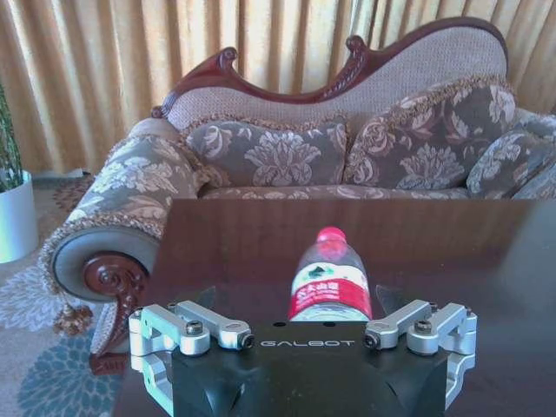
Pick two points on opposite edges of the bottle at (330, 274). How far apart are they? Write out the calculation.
Physical size ~ 5.9 cm
Edge pixels: (296, 274), (365, 274)
Apparent size = 365 - 296 = 69 px
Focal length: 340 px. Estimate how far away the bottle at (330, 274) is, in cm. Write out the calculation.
Depth = focal length * physical size / apparent size = 340 * 5.9 / 69 = 29.1 cm
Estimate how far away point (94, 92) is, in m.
1.923
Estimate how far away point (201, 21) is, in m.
1.812
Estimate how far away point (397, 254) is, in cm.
41.1
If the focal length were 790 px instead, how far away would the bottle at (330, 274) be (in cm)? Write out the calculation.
Depth = focal length * physical size / apparent size = 790 * 5.9 / 69 = 67.6 cm
